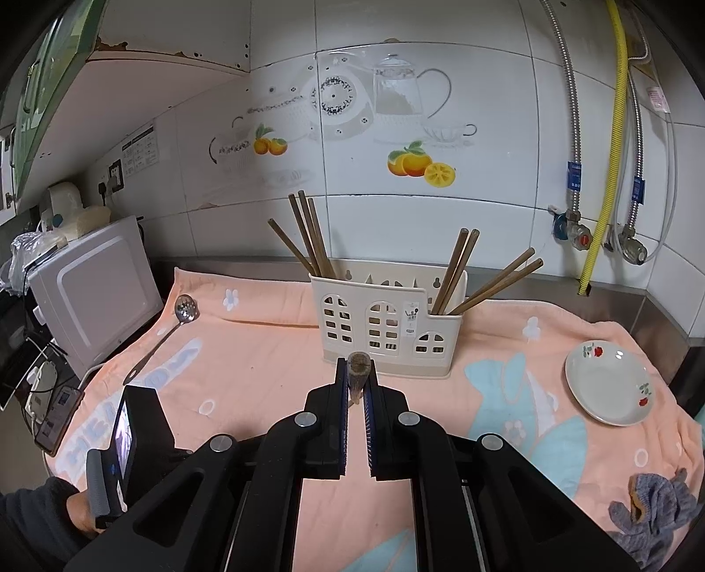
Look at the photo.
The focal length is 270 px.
What's the distance from my viewpoint to the point at 484,291? 26.8 cm
Which of the point at 354,373 and the point at 339,196 is the camera farther from? The point at 339,196
How far into the scene is the point at 402,327, counting from the camera? 32.5 cm
